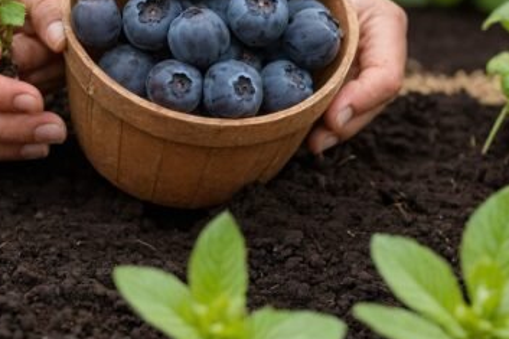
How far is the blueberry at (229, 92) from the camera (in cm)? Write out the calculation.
Endpoints: (202, 89), (263, 89)
Actual size ≈ 2.6 cm
Size in pixels = 263 - 202 = 61 px
Focal length ≈ 2040 px
Distance from the camera = focal length × actual size / size in pixels = 2040 × 2.6 / 61 = 87.0 cm
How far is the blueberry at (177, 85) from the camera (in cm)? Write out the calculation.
Endpoints: (145, 85), (202, 85)
Actual size ≈ 2.4 cm
Size in pixels = 202 - 145 = 57 px
Distance from the camera = focal length × actual size / size in pixels = 2040 × 2.4 / 57 = 85.9 cm
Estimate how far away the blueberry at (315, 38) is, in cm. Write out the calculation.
Endpoints: (311, 7), (311, 71)
Actual size ≈ 2.8 cm
Size in pixels = 71 - 7 = 64 px
Distance from the camera = focal length × actual size / size in pixels = 2040 × 2.8 / 64 = 89.2 cm
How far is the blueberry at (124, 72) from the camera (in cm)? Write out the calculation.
Endpoints: (101, 57), (147, 80)
Actual size ≈ 2.2 cm
Size in pixels = √((147 - 101)² + (80 - 57)²) = 51 px
Distance from the camera = focal length × actual size / size in pixels = 2040 × 2.2 / 51 = 88.0 cm
